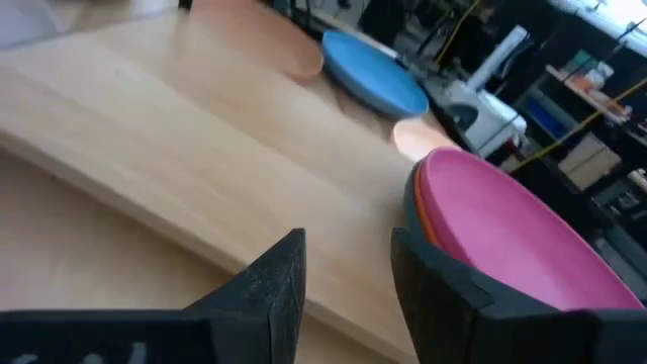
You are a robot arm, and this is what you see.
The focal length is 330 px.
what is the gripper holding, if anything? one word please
nothing
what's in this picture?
a tilted, blurry view from a gripper of a light wooden surface with pink, blue and orange-ish plates or dishes on it, and a cluttered room behind.
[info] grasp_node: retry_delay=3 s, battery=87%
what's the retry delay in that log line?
the retry delay is 3 s.
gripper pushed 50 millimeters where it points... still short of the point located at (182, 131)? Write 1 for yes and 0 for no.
1
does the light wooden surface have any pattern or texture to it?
it has a faint, pale wood grain.
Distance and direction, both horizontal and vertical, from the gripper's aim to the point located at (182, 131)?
89 millimeters to the left / 19 millimeters up
